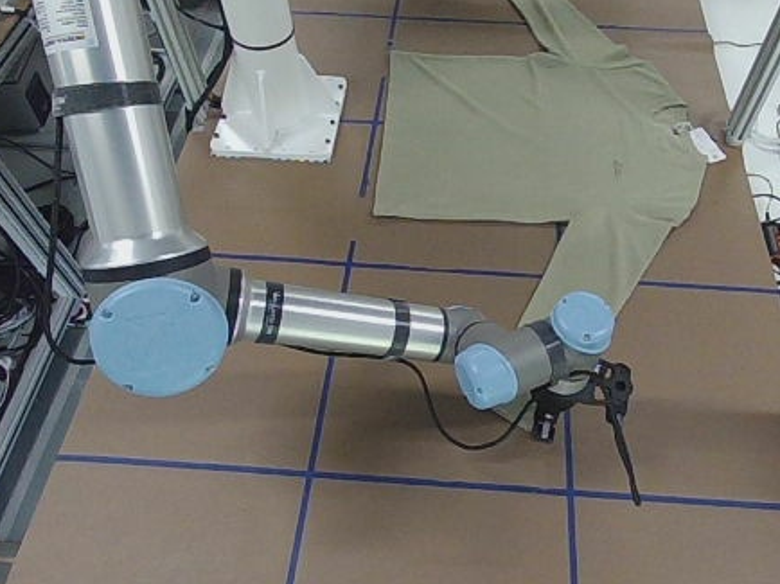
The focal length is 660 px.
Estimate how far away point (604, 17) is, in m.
1.720
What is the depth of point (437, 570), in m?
0.940
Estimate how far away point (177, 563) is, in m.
0.947
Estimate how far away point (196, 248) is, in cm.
62.0
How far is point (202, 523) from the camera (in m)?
0.979
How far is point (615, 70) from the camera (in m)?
1.578
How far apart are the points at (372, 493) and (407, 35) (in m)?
1.153
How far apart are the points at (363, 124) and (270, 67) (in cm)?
24.7
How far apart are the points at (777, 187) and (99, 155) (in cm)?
140.9
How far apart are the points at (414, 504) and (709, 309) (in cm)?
62.8
